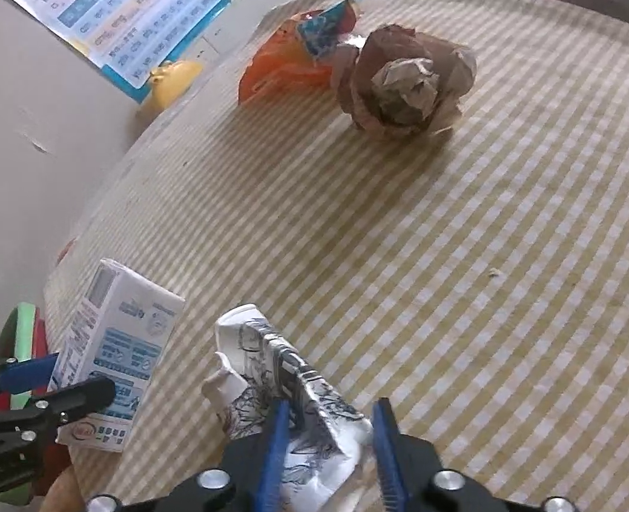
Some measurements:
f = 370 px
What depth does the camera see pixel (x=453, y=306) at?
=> Around 143 mm.
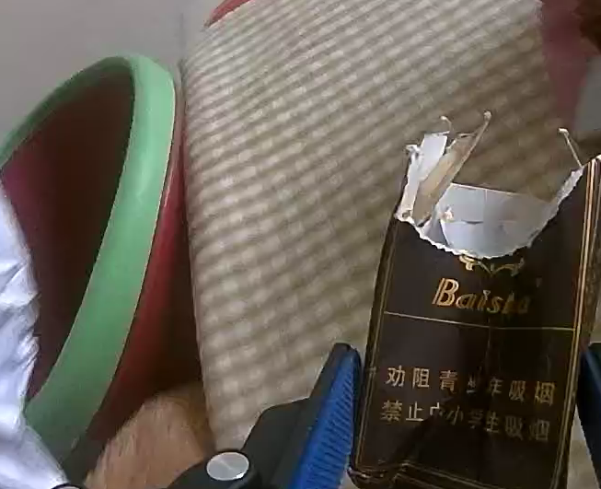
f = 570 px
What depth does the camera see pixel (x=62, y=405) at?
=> Around 242 mm.
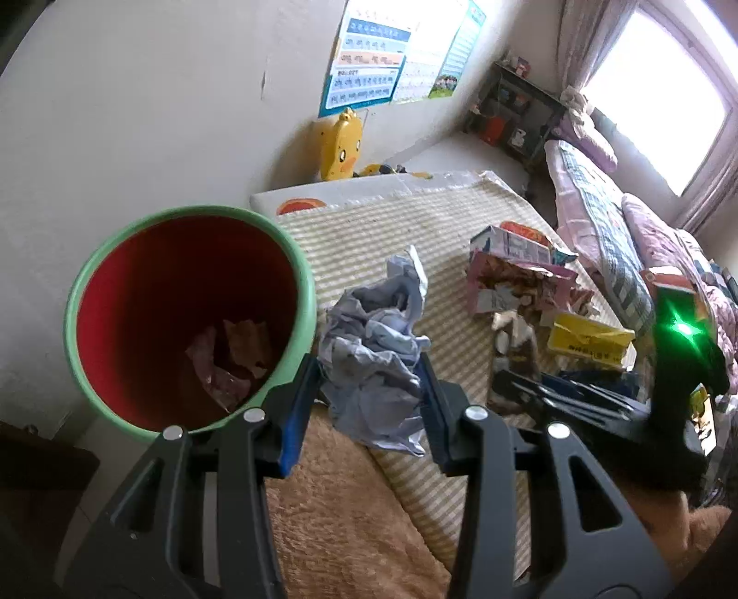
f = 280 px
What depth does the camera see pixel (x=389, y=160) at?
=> Around 1213 mm.
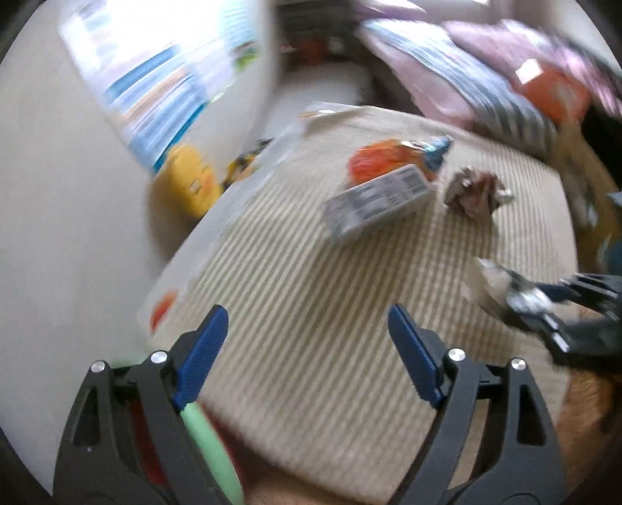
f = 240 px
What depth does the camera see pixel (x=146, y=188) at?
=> Around 502 mm.
